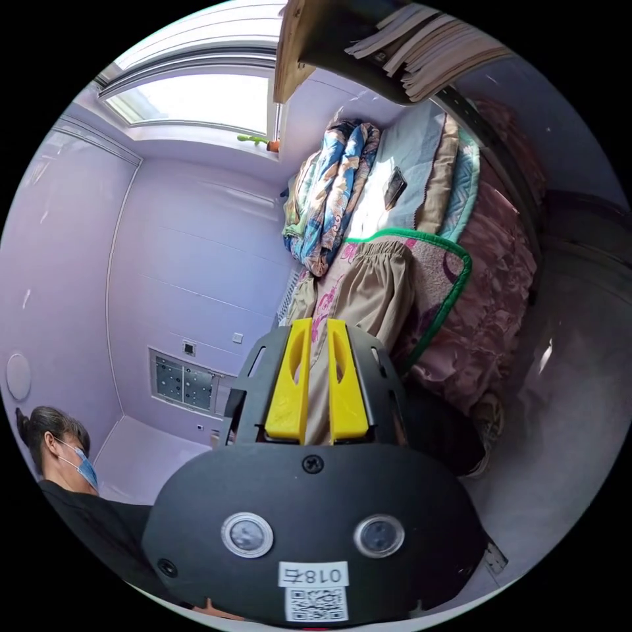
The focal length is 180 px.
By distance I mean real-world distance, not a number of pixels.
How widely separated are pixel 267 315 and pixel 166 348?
1.21 meters

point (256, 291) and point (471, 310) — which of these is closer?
point (471, 310)

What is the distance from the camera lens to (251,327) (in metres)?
1.72

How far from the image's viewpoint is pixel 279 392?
7.3 centimetres

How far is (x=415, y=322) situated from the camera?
240mm

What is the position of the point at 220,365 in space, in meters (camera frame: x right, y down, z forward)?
(-1.045, 0.472, 1.782)

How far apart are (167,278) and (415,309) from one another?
77.79 inches

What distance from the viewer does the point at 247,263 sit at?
1526mm

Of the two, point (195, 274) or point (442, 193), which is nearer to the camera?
point (442, 193)

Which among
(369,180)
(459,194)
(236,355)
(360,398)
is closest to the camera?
(360,398)

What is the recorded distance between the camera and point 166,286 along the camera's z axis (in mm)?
1403

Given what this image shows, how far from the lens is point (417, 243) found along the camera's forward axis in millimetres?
245

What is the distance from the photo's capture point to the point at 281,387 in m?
0.07

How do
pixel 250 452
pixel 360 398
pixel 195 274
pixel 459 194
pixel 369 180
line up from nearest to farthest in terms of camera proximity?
pixel 250 452 → pixel 360 398 → pixel 459 194 → pixel 369 180 → pixel 195 274

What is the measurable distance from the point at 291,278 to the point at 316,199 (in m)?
1.01

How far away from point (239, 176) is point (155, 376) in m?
2.38

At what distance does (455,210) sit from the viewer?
0.698 feet

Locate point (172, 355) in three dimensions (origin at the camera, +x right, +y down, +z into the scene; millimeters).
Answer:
(-1597, 376, 1634)

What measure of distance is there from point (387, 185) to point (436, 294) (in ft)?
1.09

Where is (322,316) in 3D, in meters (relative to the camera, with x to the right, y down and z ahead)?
(0.013, -0.012, 0.536)

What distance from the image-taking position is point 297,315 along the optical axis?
730mm

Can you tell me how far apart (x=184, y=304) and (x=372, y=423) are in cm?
195.2

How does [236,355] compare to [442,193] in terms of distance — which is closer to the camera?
[442,193]
